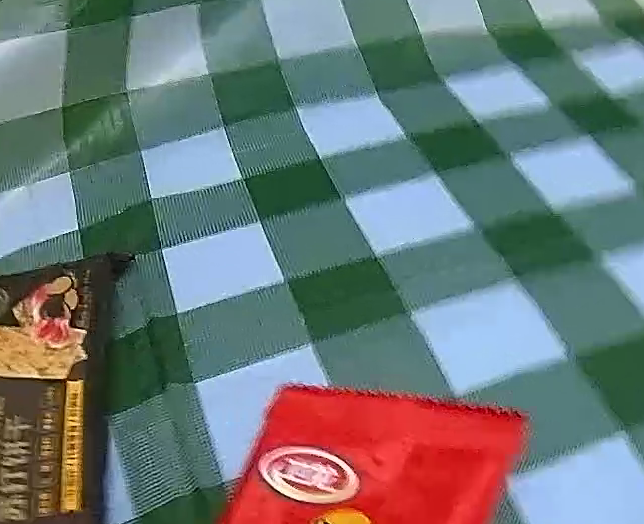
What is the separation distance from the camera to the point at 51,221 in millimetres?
246

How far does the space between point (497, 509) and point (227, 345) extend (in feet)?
0.27

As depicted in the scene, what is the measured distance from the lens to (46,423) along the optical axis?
0.17m

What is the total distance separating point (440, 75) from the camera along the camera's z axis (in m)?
0.29

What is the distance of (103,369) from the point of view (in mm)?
183

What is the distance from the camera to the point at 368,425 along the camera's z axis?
0.16 metres

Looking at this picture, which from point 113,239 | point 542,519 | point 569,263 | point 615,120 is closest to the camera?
point 542,519

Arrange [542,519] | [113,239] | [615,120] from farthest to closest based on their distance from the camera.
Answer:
[615,120], [113,239], [542,519]

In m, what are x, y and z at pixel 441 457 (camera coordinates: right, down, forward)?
(0.025, 0.042, 0.154)

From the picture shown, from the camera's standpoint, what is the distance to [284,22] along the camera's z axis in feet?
0.94

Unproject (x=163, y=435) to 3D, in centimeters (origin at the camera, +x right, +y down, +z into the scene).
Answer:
(-3.9, 4.1, 17.6)

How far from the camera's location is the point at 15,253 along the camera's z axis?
0.24 metres

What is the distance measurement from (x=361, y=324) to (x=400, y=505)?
60 mm

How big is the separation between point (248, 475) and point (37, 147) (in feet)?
0.51

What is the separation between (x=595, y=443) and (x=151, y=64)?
0.665 feet

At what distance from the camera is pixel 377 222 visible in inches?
8.88

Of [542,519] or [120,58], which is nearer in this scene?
[542,519]

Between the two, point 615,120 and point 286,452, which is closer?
point 286,452

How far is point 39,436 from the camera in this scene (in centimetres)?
16.5

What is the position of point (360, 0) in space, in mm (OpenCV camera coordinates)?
(13, -109, 296)

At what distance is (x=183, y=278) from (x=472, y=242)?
8.4 centimetres

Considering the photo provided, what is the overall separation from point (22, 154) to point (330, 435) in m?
0.16

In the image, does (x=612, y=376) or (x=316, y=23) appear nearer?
(x=612, y=376)
